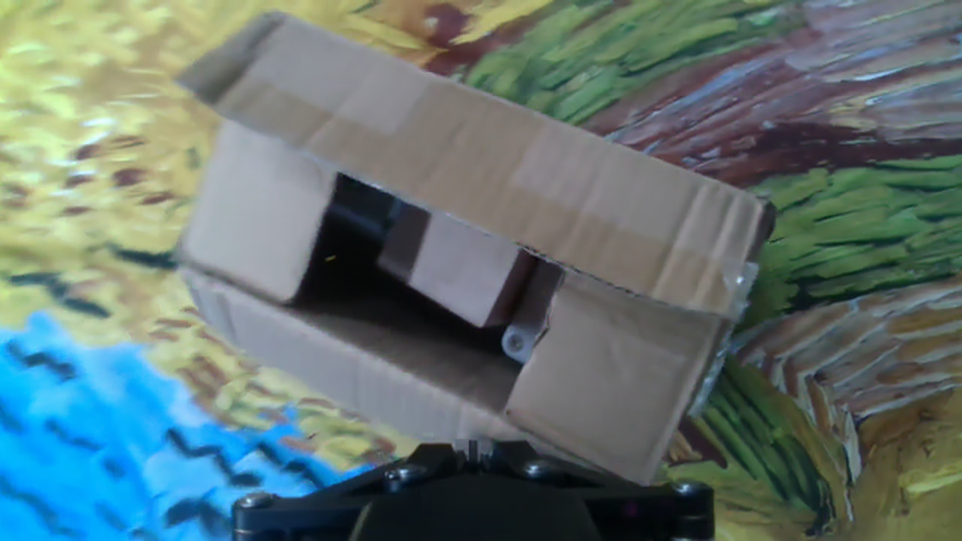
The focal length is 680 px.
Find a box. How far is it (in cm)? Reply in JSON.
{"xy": [642, 233], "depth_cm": 21.5}
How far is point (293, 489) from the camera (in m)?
0.42
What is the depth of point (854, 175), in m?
0.35
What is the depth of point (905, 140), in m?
0.34
